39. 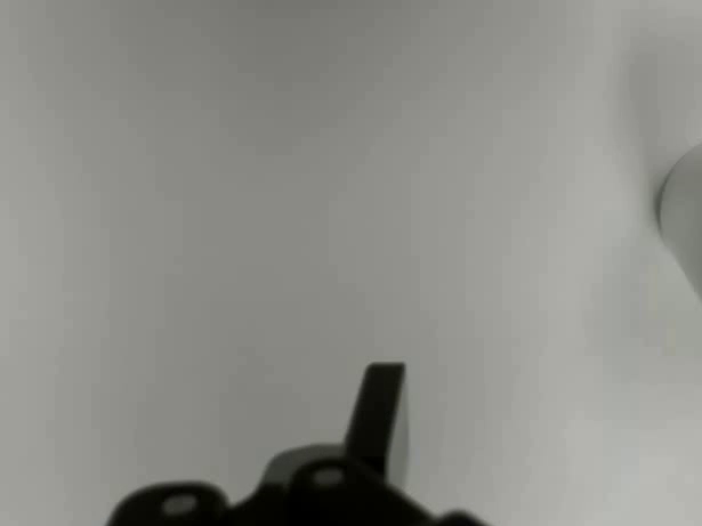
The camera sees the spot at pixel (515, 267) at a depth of 39 centimetres.
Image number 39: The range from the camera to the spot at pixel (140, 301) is 42 centimetres.
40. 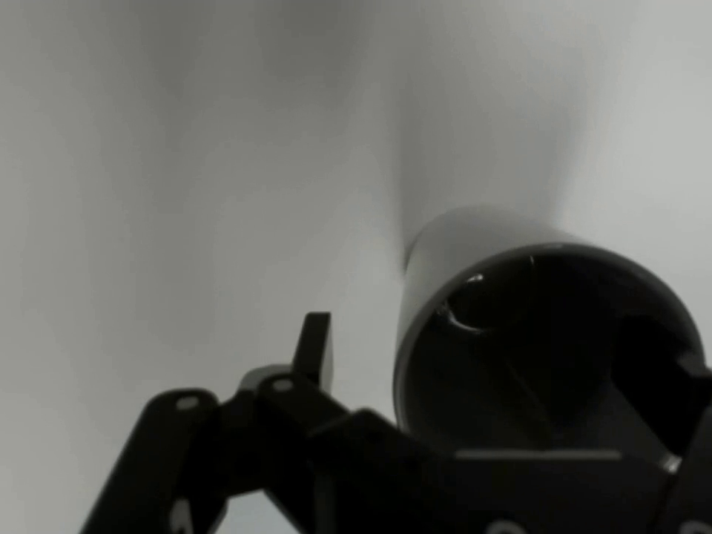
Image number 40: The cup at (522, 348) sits 24 centimetres from the camera.
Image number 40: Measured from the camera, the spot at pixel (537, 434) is 19 centimetres away.
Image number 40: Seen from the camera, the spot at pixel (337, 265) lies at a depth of 26 centimetres.
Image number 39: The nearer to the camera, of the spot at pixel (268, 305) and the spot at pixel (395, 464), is the spot at pixel (395, 464).
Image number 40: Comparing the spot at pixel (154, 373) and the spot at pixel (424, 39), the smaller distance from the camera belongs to the spot at pixel (424, 39).
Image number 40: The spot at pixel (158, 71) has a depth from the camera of 24 centimetres.
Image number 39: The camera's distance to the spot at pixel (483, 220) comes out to 39 centimetres.
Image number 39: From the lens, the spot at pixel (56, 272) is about 43 centimetres away.
